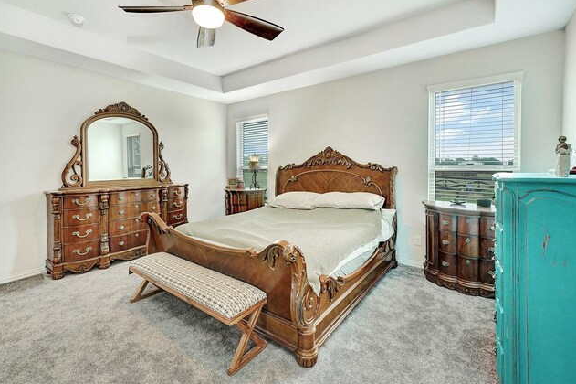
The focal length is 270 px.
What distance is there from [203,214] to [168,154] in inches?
50.8

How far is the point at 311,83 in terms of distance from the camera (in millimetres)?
4163

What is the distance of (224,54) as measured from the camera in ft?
12.3

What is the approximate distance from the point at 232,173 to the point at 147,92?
2.06 meters

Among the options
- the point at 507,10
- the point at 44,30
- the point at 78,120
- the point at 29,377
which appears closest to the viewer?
the point at 29,377

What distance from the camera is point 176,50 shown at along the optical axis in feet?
11.9

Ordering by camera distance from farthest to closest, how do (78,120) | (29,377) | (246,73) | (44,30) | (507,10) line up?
(246,73) → (78,120) → (44,30) → (507,10) → (29,377)

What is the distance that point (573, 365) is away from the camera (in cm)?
122

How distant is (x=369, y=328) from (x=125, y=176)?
3815mm

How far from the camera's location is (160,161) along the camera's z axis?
4.45 meters

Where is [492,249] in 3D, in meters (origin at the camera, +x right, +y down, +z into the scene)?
(1.82, 0.51, 2.42)

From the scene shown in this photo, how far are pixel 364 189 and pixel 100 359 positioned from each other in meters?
3.18

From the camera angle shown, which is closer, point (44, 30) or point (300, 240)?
point (300, 240)

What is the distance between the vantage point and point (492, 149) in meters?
2.98

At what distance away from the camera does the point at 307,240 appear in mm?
2185

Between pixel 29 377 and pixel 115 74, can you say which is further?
pixel 115 74

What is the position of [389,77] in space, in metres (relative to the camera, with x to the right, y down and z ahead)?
(1.33, -1.50, 3.56)

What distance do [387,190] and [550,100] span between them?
5.86 feet

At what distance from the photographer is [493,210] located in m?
2.54

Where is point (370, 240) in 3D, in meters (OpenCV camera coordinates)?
(0.80, 0.47, 2.63)

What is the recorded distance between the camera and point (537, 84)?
2.71 metres

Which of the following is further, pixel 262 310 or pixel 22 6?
pixel 22 6

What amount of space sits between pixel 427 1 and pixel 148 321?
3803 mm
